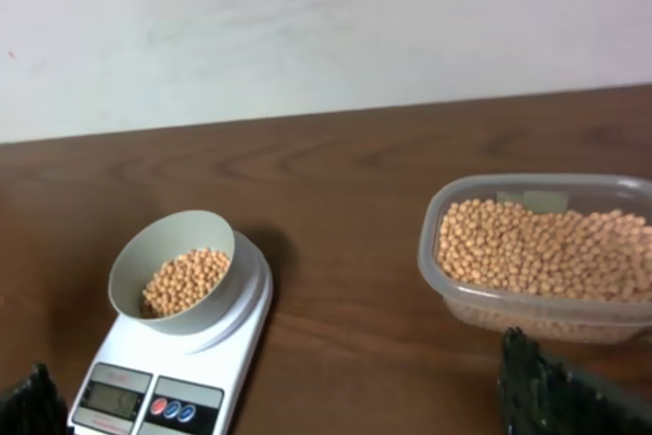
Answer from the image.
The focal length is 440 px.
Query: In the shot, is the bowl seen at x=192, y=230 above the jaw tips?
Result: Yes.
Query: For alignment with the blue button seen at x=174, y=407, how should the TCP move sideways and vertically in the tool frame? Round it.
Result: Left 0.08 m; down 0.21 m.
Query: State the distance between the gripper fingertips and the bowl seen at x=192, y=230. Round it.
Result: 0.34 m.
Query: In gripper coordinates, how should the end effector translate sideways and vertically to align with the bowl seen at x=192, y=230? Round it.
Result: Left 0.07 m; down 0.10 m.
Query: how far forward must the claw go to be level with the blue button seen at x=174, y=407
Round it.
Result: 0.20 m.
